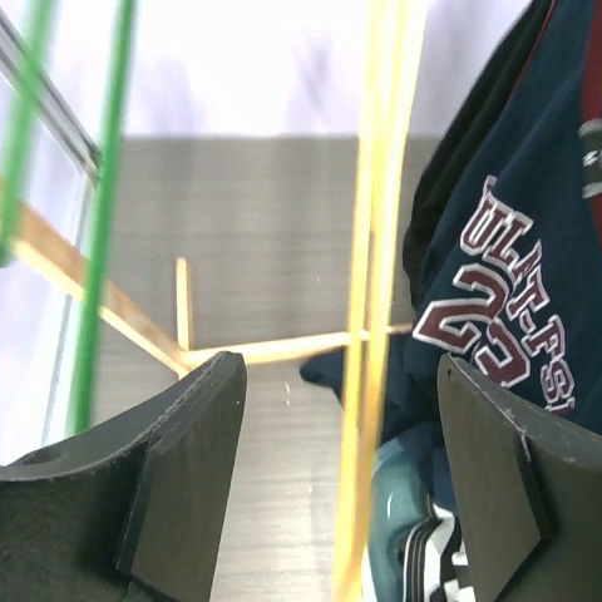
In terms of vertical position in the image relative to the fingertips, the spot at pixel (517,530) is further down.
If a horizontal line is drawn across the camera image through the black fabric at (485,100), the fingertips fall below it.
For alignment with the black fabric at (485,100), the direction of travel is right.
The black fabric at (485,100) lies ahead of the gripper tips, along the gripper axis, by 35 centimetres.
